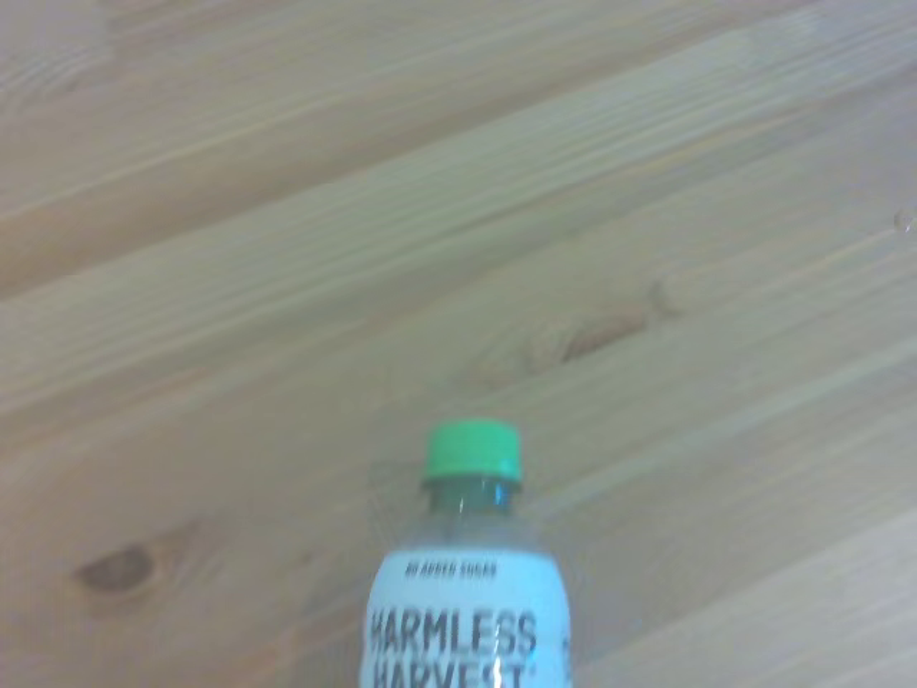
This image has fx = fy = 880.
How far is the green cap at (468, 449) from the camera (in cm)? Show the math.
Real size ≈ 2.7 cm
Edges: (428, 448), (518, 451)
Size in the image = √((518 - 428)² + (451 - 448)²) = 90 px
Depth = focal length · real size / size in the image = 880 · 2.7 / 90 = 26.4 cm
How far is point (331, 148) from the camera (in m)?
0.350
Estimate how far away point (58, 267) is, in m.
0.331
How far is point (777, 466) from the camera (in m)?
0.302
